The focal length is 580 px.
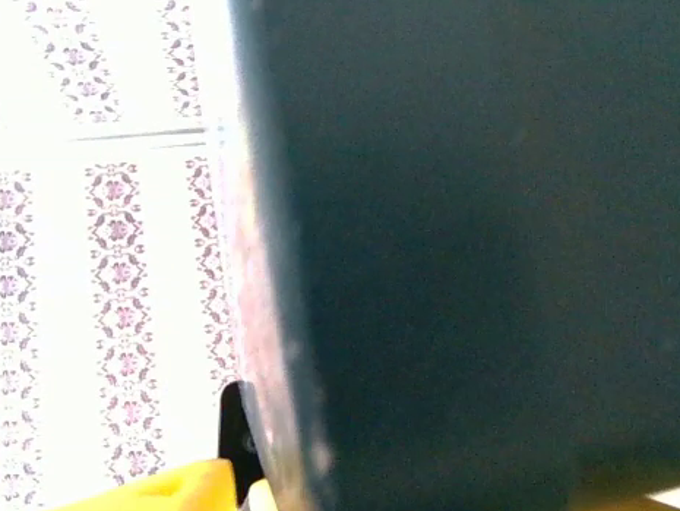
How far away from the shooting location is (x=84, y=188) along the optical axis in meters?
0.786

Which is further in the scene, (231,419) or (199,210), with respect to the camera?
(199,210)

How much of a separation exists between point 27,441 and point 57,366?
90 mm

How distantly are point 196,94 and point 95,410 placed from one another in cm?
41.7

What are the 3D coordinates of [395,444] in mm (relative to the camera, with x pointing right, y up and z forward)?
(5, -16, 48)

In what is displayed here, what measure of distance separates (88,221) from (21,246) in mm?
86

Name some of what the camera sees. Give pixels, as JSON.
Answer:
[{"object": "padlock", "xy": [519, 205]}]

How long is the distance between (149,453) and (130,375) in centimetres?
9.8

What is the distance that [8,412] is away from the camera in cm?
68.1

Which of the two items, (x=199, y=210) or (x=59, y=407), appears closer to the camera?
(x=59, y=407)

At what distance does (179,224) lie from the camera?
79.2cm

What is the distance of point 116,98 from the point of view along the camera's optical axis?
0.742m

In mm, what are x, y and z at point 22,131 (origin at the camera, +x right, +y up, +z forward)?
(-417, 164, 769)

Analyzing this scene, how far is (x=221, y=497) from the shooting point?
86 millimetres

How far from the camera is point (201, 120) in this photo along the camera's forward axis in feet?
2.679

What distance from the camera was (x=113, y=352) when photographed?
2.376 ft

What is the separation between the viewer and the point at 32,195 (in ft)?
2.532
